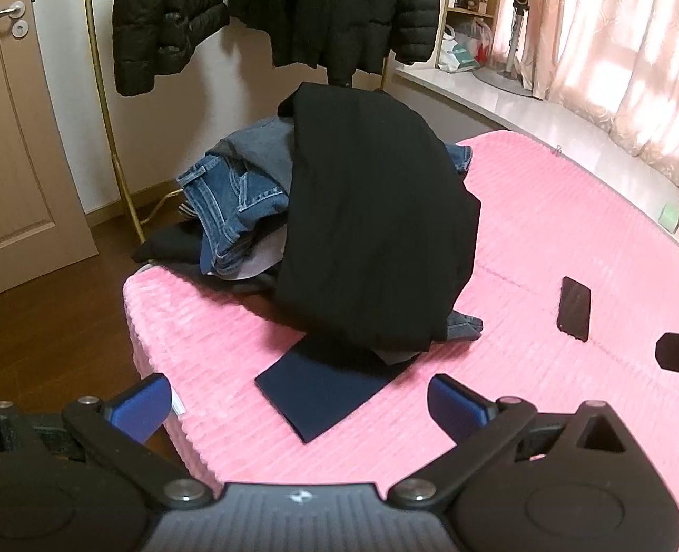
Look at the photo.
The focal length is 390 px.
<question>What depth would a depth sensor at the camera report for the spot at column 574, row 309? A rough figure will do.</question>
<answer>29 inches.</answer>
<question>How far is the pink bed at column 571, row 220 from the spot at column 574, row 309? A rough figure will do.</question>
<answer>14 inches.</answer>
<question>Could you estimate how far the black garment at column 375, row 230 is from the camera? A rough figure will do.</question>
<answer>21 inches.</answer>
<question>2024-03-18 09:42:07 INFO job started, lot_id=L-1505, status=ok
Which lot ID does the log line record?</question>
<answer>The log line records lot ID L-1505.</answer>
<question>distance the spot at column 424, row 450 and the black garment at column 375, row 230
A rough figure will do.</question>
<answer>13 inches.</answer>
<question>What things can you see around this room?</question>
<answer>Clothes pile, jeans, pink bed cover, dark flat rectangular object, hanging jackets, door, curtains, windowsill</answer>
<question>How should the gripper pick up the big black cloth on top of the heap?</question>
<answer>Pinch a loose fold and lift slowly</answer>
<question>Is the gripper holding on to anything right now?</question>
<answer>No, its jaws are open and empty.</answer>
